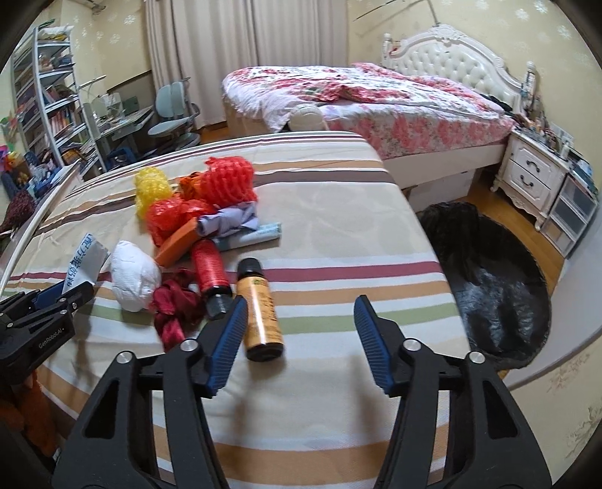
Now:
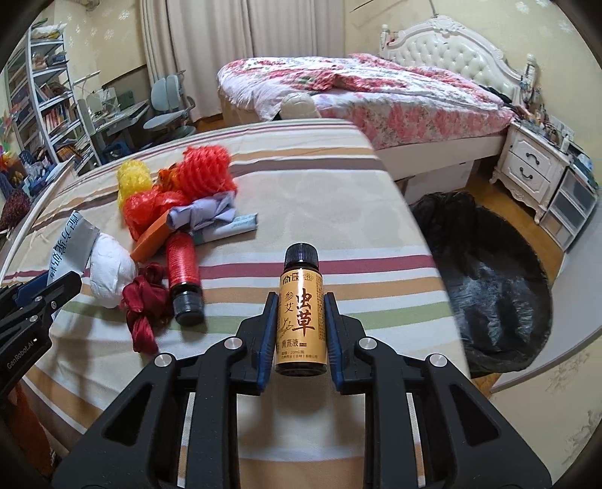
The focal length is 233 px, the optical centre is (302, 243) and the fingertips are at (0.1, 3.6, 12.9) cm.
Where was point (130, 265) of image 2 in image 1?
[152, 269]
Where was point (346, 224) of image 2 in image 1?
[361, 233]
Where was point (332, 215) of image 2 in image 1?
[348, 224]
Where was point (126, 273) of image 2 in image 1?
[149, 276]
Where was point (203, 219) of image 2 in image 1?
[230, 227]
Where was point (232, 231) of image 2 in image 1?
[257, 239]
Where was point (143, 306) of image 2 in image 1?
[175, 309]
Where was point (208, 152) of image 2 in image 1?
[233, 163]
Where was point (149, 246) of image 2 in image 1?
[174, 251]
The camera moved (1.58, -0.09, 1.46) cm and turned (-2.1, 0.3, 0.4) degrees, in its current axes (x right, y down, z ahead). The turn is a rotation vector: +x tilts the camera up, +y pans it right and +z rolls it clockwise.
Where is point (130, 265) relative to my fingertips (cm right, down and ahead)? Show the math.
In image 1: (152, 269)
Lens distortion: too large to triangulate
Depth ≈ 14.0 cm
Right of the camera ≈ -13.0 cm
Down from the camera ≈ 1.7 cm
Offset = (right, down, depth) − fingertips = (-13.0, 1.7, 14.0) − (0.1, 3.6, 12.9) = (-13.1, -1.9, 1.1) cm
Would the fingertips close on that exact spot? no
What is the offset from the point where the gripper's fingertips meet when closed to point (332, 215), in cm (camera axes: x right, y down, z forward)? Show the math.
In image 1: (348, 224)
Lens distortion: small
Corrected for the turn = (348, 224) rotated by (2.1, -0.3, -0.4) degrees = (347, 215)
Shift in x = 347 − 332 = 15 px
Pixels from centre = 347 − 302 = 45 px
Depth = (focal length × move right − pixels from centre × move ahead) / shift = (233 × 1.58 − 45 × 1.46) / 15 = (368.14 − 65.7) / 15 = 302.44 / 15 = 20.2 cm
Right of the camera = (x − centre x) × depth / focal length = (332 − 302) × 20.2 / 233 = 2.6 cm
Down from the camera = (y − centre y) × depth / focal length = (215 − 243) × 20.2 / 233 = -2.4 cm
Offset = (right, down, depth) − fingertips = (2.6, -2.4, 20.2) − (0.1, 3.6, 12.9) = (2.5, -6.0, 7.3) cm
Would the fingertips close on that exact spot? no
